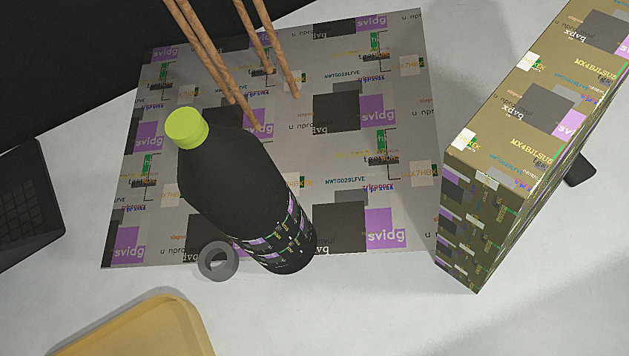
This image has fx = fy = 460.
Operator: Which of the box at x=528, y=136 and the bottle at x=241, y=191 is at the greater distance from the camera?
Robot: The bottle
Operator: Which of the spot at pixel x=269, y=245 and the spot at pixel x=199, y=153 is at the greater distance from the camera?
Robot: The spot at pixel x=269, y=245
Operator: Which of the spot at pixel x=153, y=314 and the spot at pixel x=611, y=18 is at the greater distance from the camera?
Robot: The spot at pixel x=153, y=314
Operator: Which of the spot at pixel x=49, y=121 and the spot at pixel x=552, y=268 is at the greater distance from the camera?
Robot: The spot at pixel x=49, y=121
